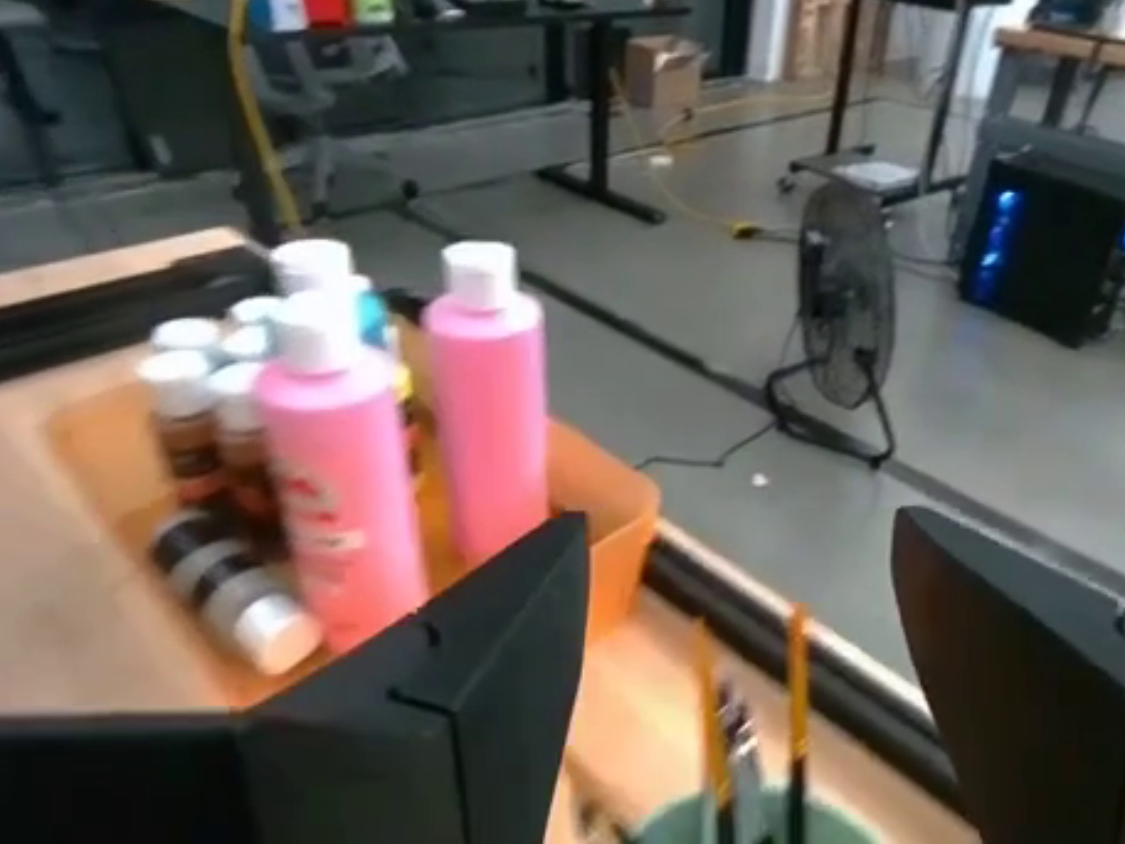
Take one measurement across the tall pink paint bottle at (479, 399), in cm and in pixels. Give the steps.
Actual size ≈ 5.0 cm
Opposite edges: (434, 406), (546, 391)
Apparent size = √((546 - 434)² + (406 - 391)²) = 113 px
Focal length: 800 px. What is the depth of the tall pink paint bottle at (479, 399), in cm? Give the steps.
Distance from the camera = focal length × actual size / apparent size = 800 × 5.0 / 113 = 35.4 cm
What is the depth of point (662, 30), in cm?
464.2
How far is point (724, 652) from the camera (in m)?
0.372
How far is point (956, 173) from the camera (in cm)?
339.5
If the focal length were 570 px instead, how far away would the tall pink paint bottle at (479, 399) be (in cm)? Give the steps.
Distance from the camera = focal length × actual size / apparent size = 570 × 5.0 / 113 = 25.2 cm
